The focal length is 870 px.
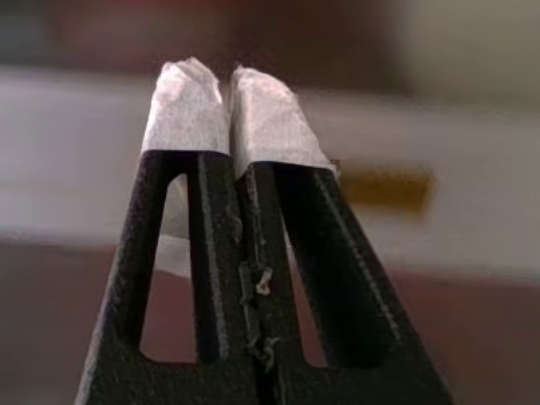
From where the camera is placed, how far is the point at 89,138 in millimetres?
451

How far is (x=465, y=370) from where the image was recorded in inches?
22.26

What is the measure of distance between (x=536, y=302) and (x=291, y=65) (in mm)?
205

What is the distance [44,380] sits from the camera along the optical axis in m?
0.573

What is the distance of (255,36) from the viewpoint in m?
0.431

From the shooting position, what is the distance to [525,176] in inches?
18.32

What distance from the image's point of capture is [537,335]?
54.4cm

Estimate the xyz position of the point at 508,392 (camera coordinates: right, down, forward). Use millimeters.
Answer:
(146, 117, 579)

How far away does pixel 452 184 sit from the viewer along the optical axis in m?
0.466

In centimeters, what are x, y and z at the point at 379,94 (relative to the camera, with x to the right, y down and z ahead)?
(5.5, -5.6, 45.3)

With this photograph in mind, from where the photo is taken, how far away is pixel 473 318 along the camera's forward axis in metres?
0.533

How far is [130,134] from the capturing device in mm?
451

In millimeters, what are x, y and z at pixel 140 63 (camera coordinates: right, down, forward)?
(-67, -71, 435)
